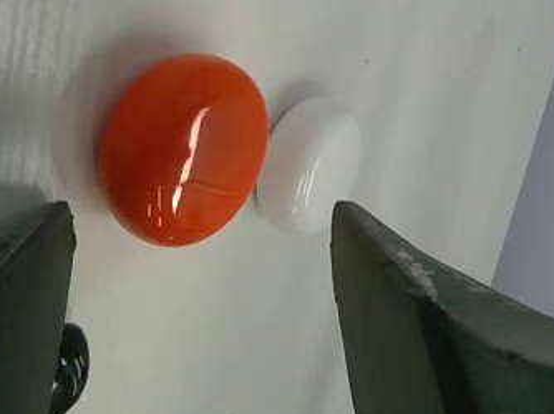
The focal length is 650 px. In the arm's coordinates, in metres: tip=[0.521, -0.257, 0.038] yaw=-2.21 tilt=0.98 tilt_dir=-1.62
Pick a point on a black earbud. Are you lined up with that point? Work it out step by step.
Black earbud: at (72, 366)
Spot straight below the gripper: (182, 206)
Gap right in the image ≈ -0.028 m
Gap up in the image ≈ -0.037 m
Image right, in the arm's axes = (cos(yaw), sin(yaw)) = (cos(-2.21), sin(-2.21)) = (-0.597, -0.803)
Image up, in the arm's axes = (-sin(yaw), cos(yaw)) = (0.803, -0.597)
Move = gap right × image right + gap up × image up = -0.028 × (-0.597, -0.803) + (-0.037) × (0.803, -0.597) = (-0.013, 0.045) m
New position = tip + move = (0.521, -0.257) + (-0.013, 0.045) = (0.508, -0.212) m
Length of the move = √((-0.013)² + 0.045²) = 0.047 m
Lined up (within 0.02 m)? 0.047 ≥ 0.02, so no
